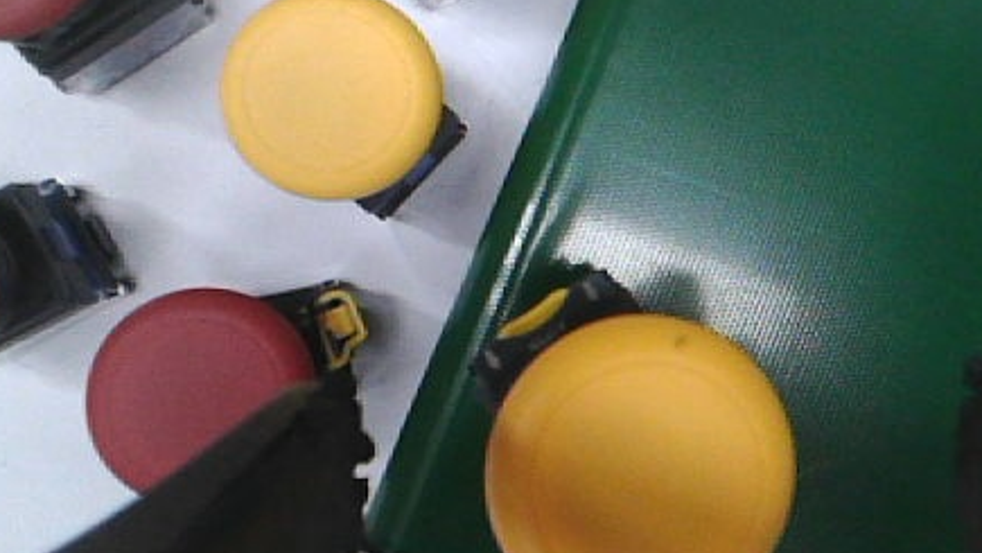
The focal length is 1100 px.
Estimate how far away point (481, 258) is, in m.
0.210
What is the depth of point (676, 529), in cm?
13.0
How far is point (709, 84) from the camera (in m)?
0.213
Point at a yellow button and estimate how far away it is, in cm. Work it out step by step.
Pixel: (639, 457)
Edges: (486, 472), (793, 472)
Apparent span = 793 - 486 = 307 px
True span ≈ 3.7 cm
Depth = focal length · true span / apparent span = 1100 · 3.7 / 307 = 13.3 cm
